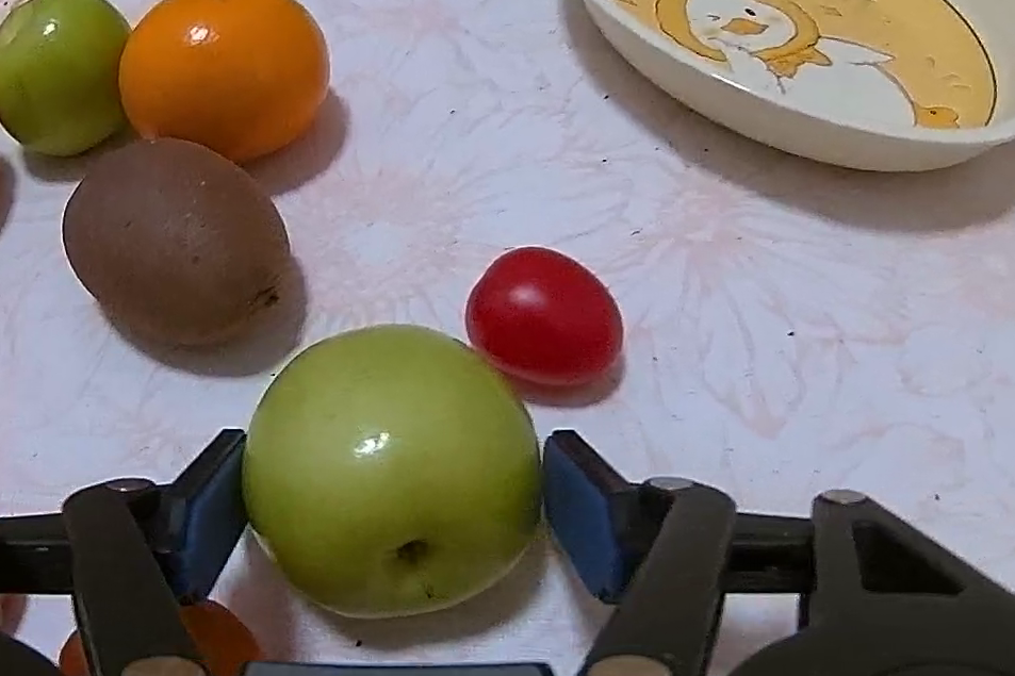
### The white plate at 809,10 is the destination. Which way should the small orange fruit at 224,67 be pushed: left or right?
Right.

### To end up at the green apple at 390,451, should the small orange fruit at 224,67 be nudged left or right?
Right.

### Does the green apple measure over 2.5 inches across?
No.

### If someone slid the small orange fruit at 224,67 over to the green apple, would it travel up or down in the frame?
Down.

